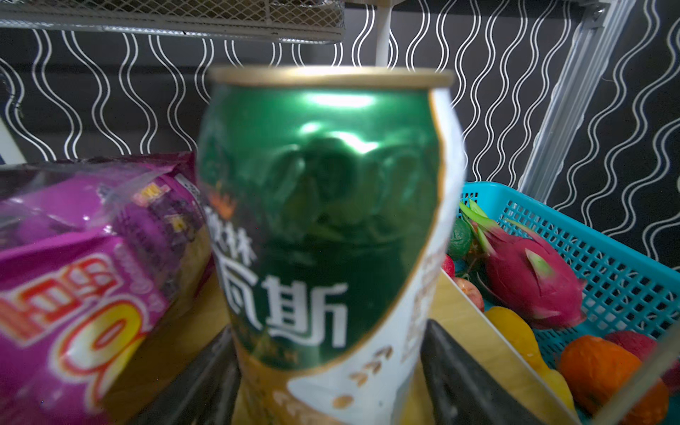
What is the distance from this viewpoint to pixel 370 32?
12.82 inches

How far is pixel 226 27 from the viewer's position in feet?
0.559

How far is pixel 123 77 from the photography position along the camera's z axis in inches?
11.20

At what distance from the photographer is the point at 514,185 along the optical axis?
19.37 inches

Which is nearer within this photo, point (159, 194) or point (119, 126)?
point (159, 194)

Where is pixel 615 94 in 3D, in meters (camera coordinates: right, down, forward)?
(0.437, -0.152, 0.369)

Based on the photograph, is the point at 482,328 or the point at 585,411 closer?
the point at 482,328

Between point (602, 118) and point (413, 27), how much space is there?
0.347 metres

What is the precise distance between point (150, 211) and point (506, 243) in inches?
14.78

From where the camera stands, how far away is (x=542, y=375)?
212 mm

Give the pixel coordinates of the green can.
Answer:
(316,206)

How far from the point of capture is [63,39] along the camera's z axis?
259mm

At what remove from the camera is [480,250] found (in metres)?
0.339

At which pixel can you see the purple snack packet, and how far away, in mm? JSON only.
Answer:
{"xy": [84, 287], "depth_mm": 57}

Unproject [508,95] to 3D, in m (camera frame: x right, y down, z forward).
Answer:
(0.299, -0.166, 0.407)

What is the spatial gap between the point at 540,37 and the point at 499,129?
0.135 metres

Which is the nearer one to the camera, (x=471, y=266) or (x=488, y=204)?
(x=471, y=266)

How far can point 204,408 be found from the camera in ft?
0.234

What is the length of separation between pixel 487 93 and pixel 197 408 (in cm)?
49.5
